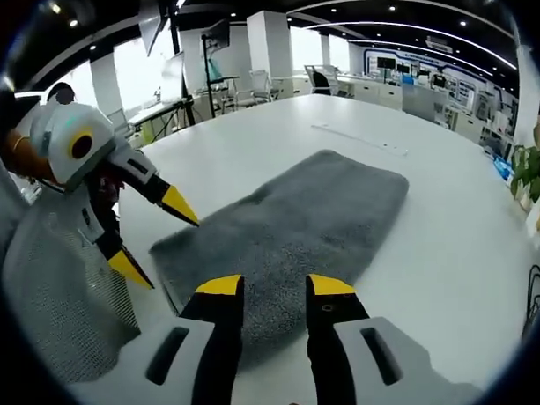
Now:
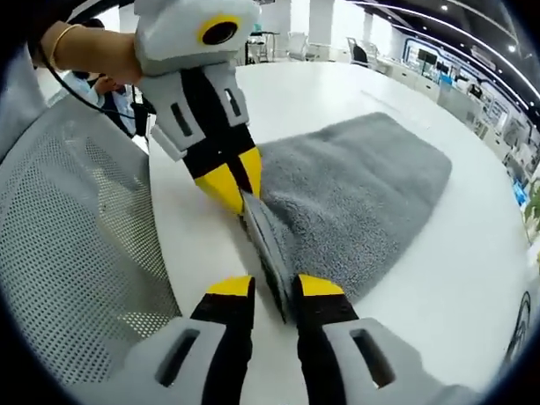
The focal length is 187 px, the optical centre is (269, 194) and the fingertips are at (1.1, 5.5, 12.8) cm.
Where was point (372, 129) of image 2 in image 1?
[310, 175]
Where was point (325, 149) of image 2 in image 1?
[256, 213]
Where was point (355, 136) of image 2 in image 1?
[289, 189]
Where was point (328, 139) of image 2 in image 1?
[260, 201]
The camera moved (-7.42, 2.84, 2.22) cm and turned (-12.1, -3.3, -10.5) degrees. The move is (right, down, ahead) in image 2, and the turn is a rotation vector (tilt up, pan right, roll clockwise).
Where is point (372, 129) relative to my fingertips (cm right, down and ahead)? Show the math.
Match in image 1: (310, 175)
Lens distortion: too large to triangulate
Depth by eye ≈ 25.6 cm
Right of the camera ≈ 16.6 cm
Down from the camera ≈ -10.5 cm
Offset = (right, down, depth) - fingertips = (16.6, -10.5, 25.6) - (1.1, 5.5, 12.8) = (15.5, -16.0, 12.8) cm
Between the fingers? no
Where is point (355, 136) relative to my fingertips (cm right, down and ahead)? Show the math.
Match in image 1: (289, 189)
Lens distortion: too large to triangulate
Depth by eye ≈ 24.1 cm
Right of the camera ≈ 12.5 cm
Down from the camera ≈ -8.5 cm
Offset = (right, down, depth) - fingertips = (12.5, -8.5, 24.1) - (1.1, 5.5, 12.8) = (11.4, -14.0, 11.3) cm
Between the fingers? no
